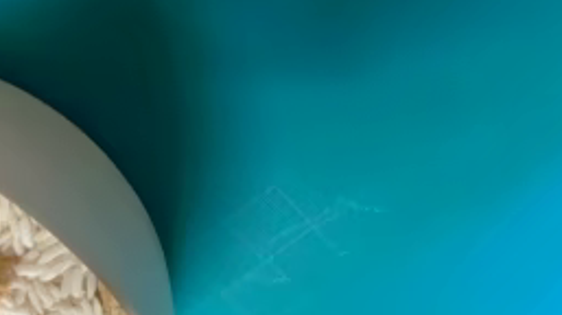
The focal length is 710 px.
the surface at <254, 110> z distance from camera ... 130 millimeters.
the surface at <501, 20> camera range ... 123 millimeters.
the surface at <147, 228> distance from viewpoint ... 129 millimeters.
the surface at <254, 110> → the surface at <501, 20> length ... 44 millimeters.
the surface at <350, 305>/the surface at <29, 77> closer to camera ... The surface at <29, 77>.
